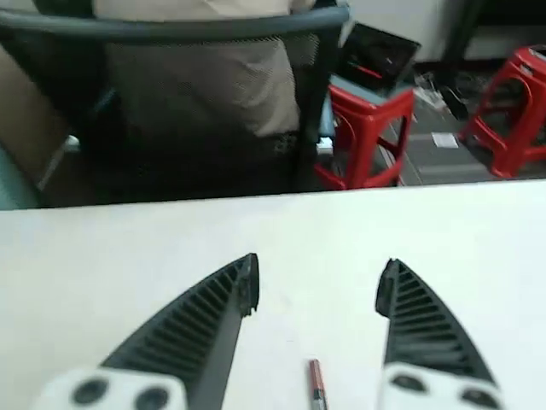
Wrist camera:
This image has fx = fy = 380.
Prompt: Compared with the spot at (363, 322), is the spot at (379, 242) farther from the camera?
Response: Yes.

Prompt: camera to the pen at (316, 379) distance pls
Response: 0.328 meters.

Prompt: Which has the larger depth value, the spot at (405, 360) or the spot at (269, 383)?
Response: The spot at (269, 383).

